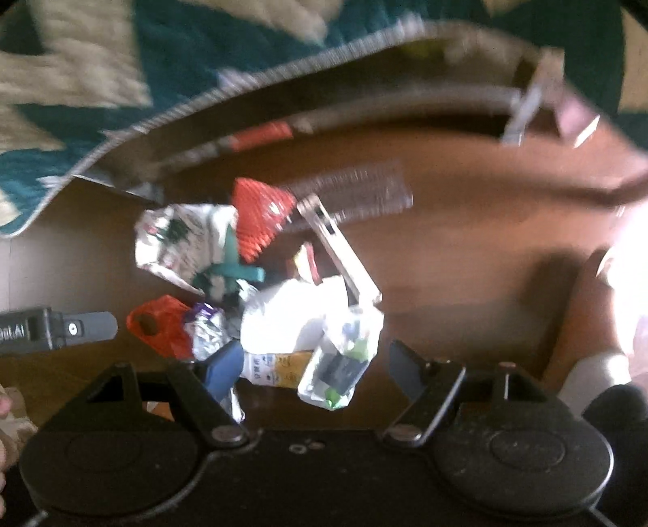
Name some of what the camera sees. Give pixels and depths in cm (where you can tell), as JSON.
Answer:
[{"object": "clear packet", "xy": [344, 365]}, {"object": "yellow white packet", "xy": [275, 365], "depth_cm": 34.1}]

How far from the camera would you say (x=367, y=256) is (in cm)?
37.0

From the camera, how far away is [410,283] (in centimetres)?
35.5

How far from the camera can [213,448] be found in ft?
0.167

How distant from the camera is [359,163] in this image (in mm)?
375

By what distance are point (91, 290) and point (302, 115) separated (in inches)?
22.72

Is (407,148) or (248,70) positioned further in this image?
(407,148)

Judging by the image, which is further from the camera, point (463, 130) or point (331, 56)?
point (463, 130)

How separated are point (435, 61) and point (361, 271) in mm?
263

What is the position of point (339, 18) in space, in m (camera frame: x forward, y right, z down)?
(0.139, 0.013, -0.163)

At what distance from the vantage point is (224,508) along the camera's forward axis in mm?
36

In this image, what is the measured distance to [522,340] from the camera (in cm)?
31.3

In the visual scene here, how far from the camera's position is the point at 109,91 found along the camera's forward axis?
0.153 meters

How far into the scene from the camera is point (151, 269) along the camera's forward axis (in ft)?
1.401

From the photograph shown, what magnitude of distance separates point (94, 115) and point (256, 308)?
27.0cm

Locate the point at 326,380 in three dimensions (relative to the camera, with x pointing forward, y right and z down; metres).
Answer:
(0.314, 0.008, 0.114)

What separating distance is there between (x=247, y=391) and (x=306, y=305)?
162 mm

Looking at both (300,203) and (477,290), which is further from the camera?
(300,203)
